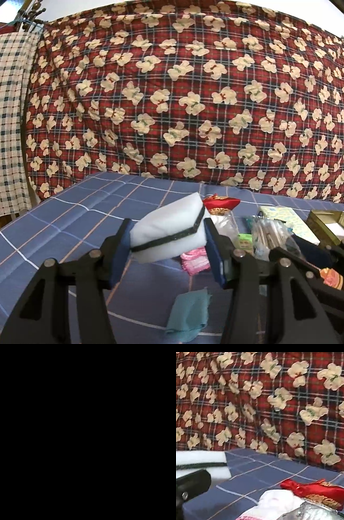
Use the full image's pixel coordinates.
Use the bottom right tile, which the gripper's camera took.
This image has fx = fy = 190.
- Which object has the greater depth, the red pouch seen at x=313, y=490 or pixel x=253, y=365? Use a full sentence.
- Of the pair the red pouch seen at x=313, y=490 and pixel x=253, y=365, the one farther out is pixel x=253, y=365.
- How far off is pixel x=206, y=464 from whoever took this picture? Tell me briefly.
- Pixel x=206, y=464 sits 15.9 cm from the camera.
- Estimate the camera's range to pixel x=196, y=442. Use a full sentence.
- In this image, the depth of pixel x=196, y=442 is roughly 85.9 cm.
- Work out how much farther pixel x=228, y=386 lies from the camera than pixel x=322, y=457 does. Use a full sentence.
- Behind pixel x=322, y=457, at a greater camera distance, sits pixel x=228, y=386, by 17.8 cm.
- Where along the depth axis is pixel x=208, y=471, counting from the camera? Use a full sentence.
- Judging by eye, pixel x=208, y=471 is 15.7 cm from the camera.
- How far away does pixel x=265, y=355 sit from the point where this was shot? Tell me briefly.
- The photo places pixel x=265, y=355 at a depth of 56.5 cm.
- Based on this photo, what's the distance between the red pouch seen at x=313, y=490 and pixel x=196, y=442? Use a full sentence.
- The actual distance between the red pouch seen at x=313, y=490 and pixel x=196, y=442 is close to 69.5 cm.
